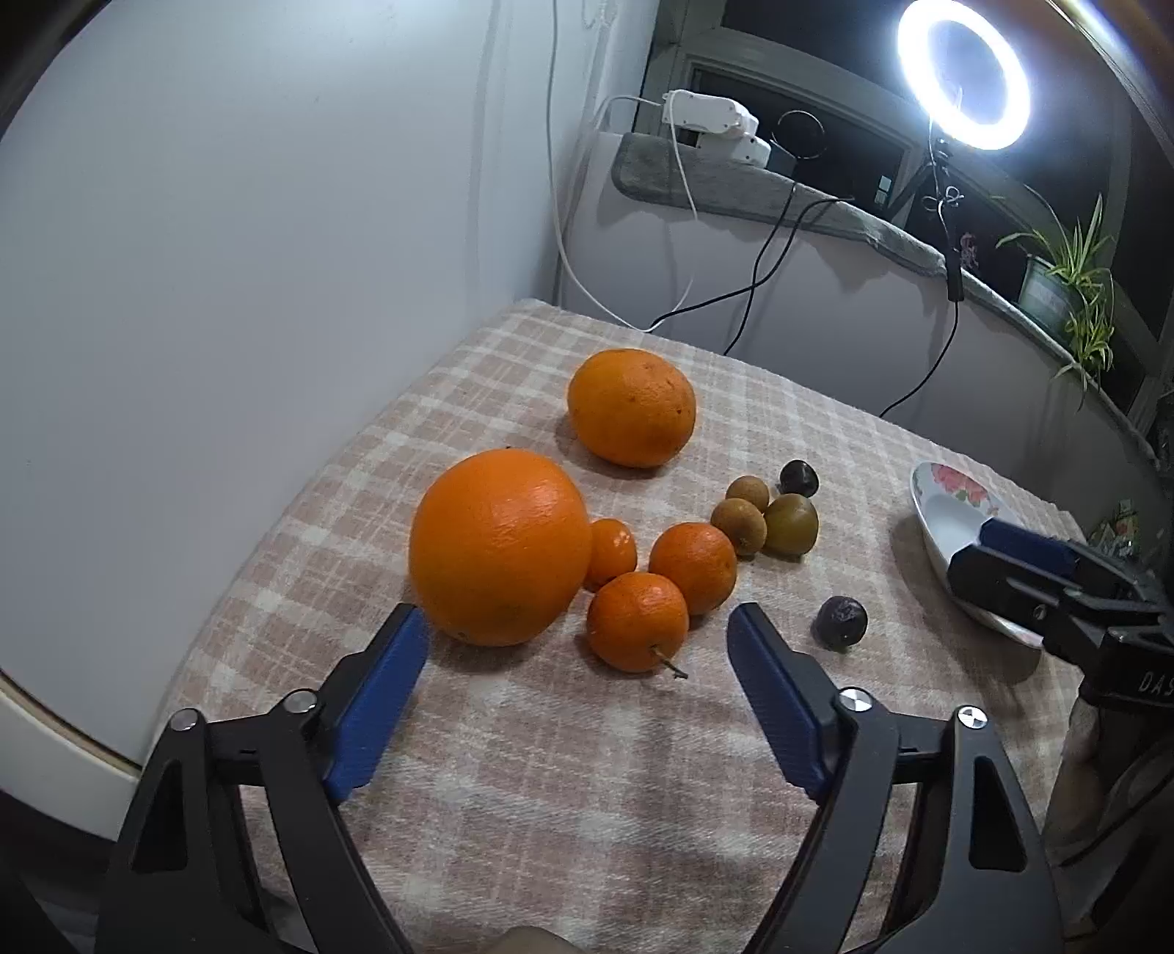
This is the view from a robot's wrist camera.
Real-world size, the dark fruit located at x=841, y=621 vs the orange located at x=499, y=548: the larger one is the orange.
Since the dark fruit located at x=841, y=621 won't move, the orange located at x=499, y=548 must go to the right in the image to meet it.
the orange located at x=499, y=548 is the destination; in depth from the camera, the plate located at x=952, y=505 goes closer
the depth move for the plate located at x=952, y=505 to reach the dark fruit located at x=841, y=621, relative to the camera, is closer
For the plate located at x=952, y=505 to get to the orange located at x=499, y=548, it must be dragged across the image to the left.
